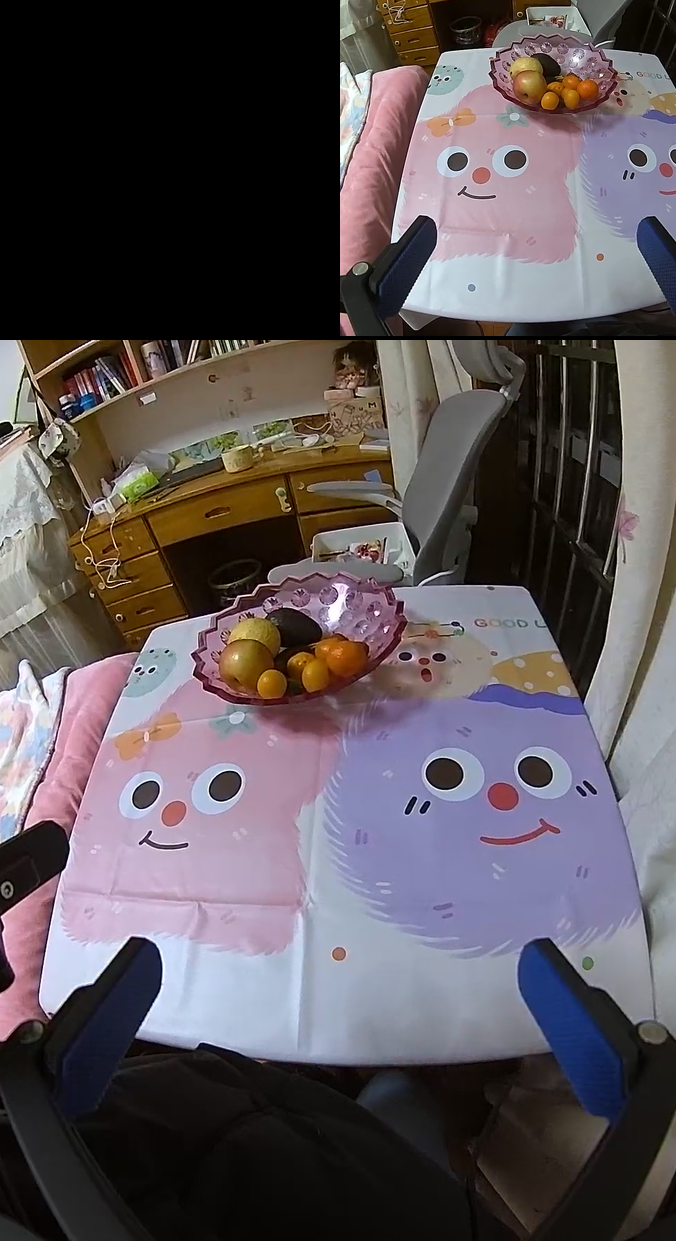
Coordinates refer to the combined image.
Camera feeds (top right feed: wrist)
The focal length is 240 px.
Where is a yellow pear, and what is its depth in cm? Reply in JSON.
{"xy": [526, 66], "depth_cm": 47.3}
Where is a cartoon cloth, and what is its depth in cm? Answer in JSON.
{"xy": [535, 183], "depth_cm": 42.6}
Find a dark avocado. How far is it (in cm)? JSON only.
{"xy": [549, 64], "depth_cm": 52.8}
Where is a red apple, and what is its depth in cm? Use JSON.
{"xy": [529, 86], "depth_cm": 42.7}
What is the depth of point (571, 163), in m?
0.45
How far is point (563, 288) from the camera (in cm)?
33.0
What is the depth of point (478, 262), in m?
0.35
